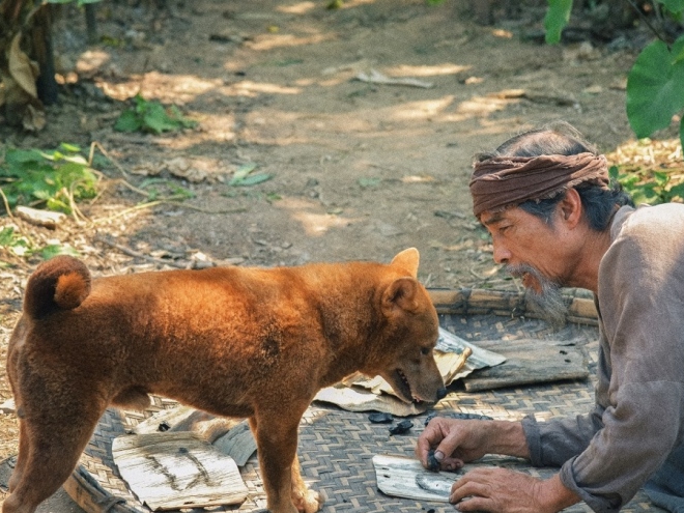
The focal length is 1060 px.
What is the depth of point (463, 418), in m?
4.980
